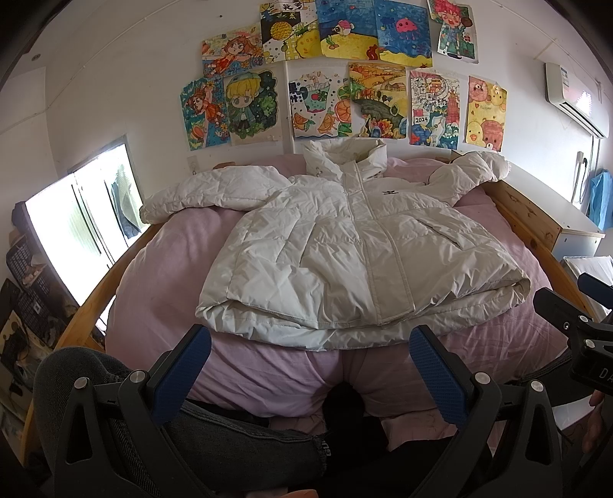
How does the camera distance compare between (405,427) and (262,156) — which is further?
(262,156)

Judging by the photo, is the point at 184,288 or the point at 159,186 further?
the point at 159,186

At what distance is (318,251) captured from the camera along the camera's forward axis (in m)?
0.373

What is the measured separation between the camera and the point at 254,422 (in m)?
0.313

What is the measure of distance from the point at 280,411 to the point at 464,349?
31.3 cm

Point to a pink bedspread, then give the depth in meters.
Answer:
[161,276], 0.344 meters

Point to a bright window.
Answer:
[76, 230]

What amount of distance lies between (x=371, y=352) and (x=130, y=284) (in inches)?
16.88

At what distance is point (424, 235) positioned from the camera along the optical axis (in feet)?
1.279

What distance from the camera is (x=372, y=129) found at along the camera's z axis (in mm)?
903

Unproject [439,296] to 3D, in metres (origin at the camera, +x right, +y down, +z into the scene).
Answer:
(0.175, 0.052, 0.275)

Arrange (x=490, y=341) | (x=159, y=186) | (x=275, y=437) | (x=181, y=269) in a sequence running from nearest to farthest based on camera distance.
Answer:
(x=275, y=437), (x=490, y=341), (x=181, y=269), (x=159, y=186)

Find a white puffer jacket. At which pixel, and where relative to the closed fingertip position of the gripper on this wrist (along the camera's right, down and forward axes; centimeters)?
(345, 244), offset (6.2, -5.6, 26.0)

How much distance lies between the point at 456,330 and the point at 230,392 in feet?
1.134

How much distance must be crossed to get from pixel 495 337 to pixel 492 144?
111.6 centimetres

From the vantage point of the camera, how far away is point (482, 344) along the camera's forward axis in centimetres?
27.2

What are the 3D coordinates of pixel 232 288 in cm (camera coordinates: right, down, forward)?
(-9.6, 3.9, 28.6)

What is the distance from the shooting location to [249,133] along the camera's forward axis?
0.931 meters

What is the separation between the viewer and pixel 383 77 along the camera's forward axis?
29.19 inches

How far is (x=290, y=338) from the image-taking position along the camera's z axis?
29.9 cm
